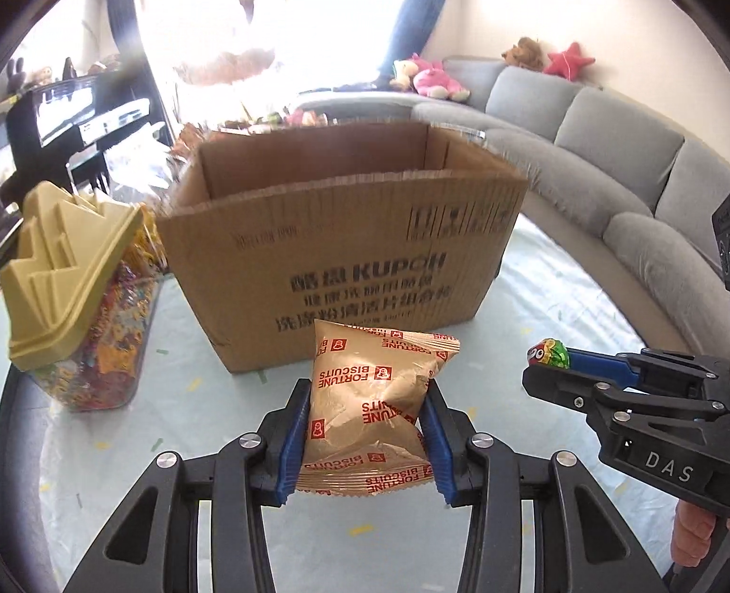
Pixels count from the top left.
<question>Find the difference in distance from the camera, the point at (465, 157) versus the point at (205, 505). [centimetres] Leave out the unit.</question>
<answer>8.8</answer>
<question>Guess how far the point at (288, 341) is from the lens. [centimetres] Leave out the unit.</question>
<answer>20.6</answer>
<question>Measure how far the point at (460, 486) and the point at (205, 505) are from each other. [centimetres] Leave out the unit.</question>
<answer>18.0</answer>
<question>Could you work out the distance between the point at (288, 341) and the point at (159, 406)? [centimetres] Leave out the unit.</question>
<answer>13.4</answer>
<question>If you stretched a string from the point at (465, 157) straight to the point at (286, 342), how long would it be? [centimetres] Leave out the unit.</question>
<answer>21.5</answer>
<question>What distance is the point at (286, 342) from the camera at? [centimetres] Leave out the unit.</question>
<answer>20.6</answer>
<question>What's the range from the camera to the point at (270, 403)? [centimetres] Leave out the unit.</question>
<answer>20.3</answer>
